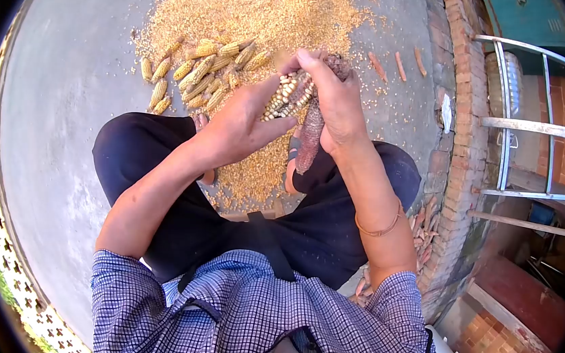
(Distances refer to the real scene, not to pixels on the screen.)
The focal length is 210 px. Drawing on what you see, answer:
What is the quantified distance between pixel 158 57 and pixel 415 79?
3.456 feet

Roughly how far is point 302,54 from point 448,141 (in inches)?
40.74

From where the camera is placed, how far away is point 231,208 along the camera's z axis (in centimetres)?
76.2

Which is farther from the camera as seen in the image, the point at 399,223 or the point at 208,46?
the point at 208,46

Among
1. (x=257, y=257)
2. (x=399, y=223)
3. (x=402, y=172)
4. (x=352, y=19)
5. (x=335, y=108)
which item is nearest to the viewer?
(x=335, y=108)

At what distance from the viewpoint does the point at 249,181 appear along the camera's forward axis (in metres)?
0.747

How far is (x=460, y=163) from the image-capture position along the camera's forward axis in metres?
0.757

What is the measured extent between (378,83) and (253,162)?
57.9 centimetres

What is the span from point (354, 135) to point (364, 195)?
8.8 centimetres

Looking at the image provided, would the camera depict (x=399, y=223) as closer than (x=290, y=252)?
Yes

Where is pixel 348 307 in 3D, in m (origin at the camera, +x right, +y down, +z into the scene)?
(0.098, 0.202, 0.261)

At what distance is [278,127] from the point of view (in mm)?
227

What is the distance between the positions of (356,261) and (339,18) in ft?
2.714

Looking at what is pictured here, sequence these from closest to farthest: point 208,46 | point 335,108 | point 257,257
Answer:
point 335,108
point 257,257
point 208,46

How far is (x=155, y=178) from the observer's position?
200mm

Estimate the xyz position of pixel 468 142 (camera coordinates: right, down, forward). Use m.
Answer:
(0.903, -0.162, 0.699)

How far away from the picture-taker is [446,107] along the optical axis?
74.7cm

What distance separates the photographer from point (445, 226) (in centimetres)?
82.8

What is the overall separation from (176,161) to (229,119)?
2.83 inches

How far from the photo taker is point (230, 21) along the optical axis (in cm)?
57.4

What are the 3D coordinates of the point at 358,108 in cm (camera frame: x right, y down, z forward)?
(7.6, -6.9, 19.3)

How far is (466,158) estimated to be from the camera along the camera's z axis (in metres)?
0.716

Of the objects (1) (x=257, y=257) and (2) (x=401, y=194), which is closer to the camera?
(2) (x=401, y=194)
